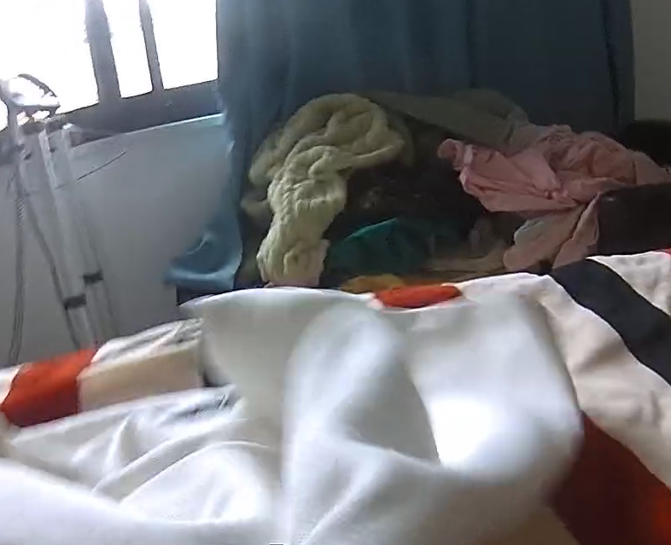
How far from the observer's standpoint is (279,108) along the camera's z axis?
5.752 ft

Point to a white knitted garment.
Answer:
(144,489)

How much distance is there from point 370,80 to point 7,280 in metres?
1.185

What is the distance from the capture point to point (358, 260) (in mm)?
1432

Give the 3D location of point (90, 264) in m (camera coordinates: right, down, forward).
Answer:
(-0.670, -0.041, 1.688)

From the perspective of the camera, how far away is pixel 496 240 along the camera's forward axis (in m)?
1.480

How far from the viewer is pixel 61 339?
162.9cm

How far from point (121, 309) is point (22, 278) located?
29.8 cm

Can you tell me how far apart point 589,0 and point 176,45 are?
4.593ft

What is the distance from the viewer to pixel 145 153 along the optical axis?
1.750 metres

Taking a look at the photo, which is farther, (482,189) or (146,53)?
(146,53)

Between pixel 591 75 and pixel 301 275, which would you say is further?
pixel 591 75

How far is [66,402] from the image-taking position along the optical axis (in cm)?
57.2

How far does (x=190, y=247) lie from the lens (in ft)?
5.875

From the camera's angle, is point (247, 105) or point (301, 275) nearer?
point (301, 275)

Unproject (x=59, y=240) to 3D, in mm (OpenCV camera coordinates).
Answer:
(-731, -112, 1616)

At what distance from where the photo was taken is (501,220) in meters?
1.506

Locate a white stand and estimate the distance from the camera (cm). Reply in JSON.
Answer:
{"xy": [59, 217], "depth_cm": 158.8}

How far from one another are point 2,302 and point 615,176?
1.689 meters
